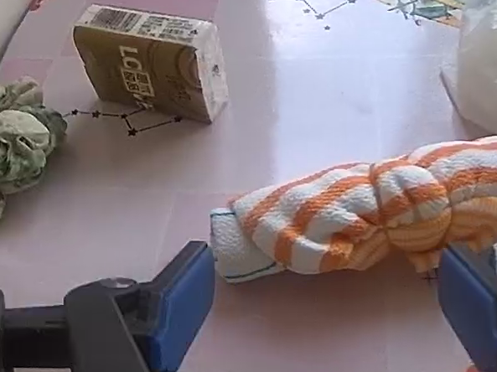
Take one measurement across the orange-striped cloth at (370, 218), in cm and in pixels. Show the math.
Real size ≈ 3.9 cm
Edge pixels: (358, 163), (379, 260)
Size in pixels = √((379 − 358)² + (260 − 163)²) = 99 px
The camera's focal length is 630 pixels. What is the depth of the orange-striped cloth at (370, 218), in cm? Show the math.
Depth = focal length × real size / size in pixels = 630 × 3.9 / 99 = 24.8 cm
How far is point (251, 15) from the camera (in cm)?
39.0
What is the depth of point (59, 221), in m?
0.28
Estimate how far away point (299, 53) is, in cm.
36.4
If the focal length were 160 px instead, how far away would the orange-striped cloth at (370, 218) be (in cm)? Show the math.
Depth = focal length × real size / size in pixels = 160 × 3.9 / 99 = 6.3 cm
